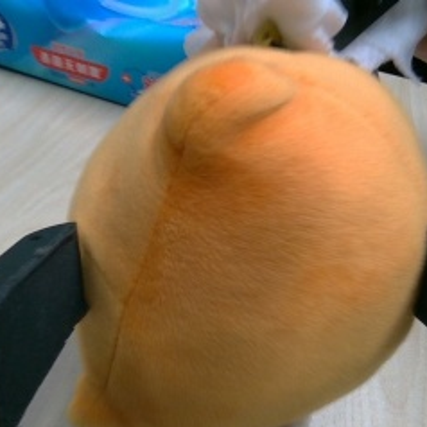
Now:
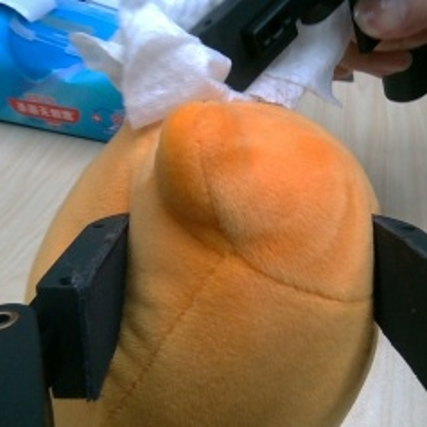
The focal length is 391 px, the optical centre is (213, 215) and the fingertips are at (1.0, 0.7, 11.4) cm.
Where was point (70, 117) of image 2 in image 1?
[97, 74]
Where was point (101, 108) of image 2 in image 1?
[133, 68]
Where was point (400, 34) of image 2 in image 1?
out of view
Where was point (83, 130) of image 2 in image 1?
[108, 90]
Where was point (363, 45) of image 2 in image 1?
out of view
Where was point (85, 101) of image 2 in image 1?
[117, 58]
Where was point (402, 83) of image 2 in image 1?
out of view
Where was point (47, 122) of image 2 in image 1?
[70, 78]
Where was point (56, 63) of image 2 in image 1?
[92, 13]
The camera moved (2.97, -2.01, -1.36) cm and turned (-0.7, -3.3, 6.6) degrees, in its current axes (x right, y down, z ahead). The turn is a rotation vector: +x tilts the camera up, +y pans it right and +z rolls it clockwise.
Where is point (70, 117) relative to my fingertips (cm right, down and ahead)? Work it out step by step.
Match in image 1: (97, 74)
Lens distortion: small
With the camera's turn undone = (97, 74) rotated by (0.7, 3.3, -6.6) degrees = (105, 84)
Disparity in x = 105 - 70 = 35 px
Pixels from centre = 105 - 213 = -108 px
Depth = (focal length * move right - pixels from centre * move ahead) / disparity = (391 * 2.97 - (-108) * (-1.36)) / 35 = (1161.27 - 146.88) / 35 = 1014.39 / 35 = 29.0 cm
Right of the camera = (x - centre x) * depth / focal length = (70 - 213) * 29.0 / 391 = -10.6 cm
Down from the camera = (y - centre y) * depth / focal length = (117 - 215) * 29.0 / 391 = -7.3 cm
Offset = (right, down, depth) - fingertips = (-10.6, -7.3, 29.0) - (1.0, 0.7, 11.4) = (-11.6, -8.0, 17.6) cm
Would closing now pinch that exact spot? no
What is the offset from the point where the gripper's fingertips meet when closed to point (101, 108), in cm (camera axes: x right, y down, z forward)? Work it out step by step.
Match in image 1: (133, 68)
Lens distortion: small
With the camera's turn undone = (133, 68) rotated by (0.7, 3.3, -6.6) degrees = (139, 73)
Disparity in x = 139 - 101 = 38 px
Pixels from centre = 139 - 213 = -74 px
Depth = (focal length * move right - pixels from centre * move ahead) / disparity = (391 * 2.97 - (-74) * (-1.36)) / 38 = (1161.27 - 100.64) / 38 = 1060.63 / 38 = 27.9 cm
Right of the camera = (x - centre x) * depth / focal length = (101 - 213) * 27.9 / 391 = -8.0 cm
Down from the camera = (y - centre y) * depth / focal length = (108 - 215) * 27.9 / 391 = -7.6 cm
Offset = (right, down, depth) - fingertips = (-8.0, -7.6, 27.9) - (1.0, 0.7, 11.4) = (-9.0, -8.3, 16.5) cm
Would closing now pinch that exact spot? no
